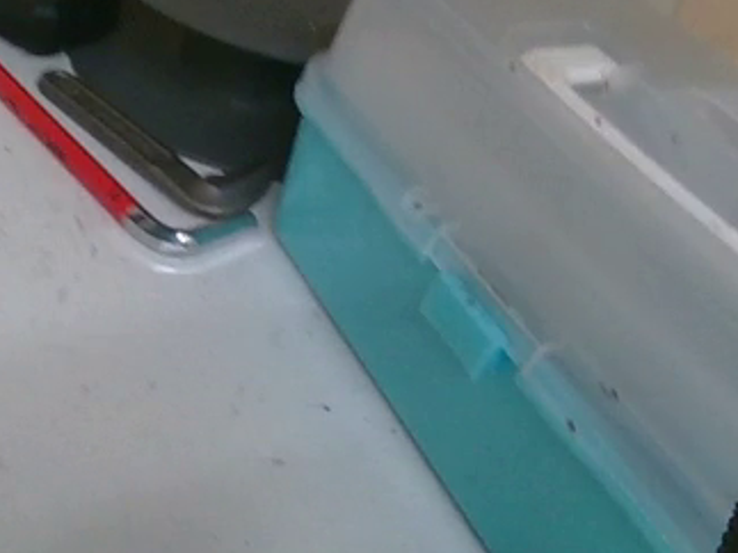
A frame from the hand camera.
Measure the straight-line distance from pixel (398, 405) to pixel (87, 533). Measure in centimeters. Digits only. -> 12.2
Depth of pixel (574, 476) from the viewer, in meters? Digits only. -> 0.268
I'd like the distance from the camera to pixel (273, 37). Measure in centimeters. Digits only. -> 37.9
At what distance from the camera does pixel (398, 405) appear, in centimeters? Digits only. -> 33.0
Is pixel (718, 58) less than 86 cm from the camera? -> yes
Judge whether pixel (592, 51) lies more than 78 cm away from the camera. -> no
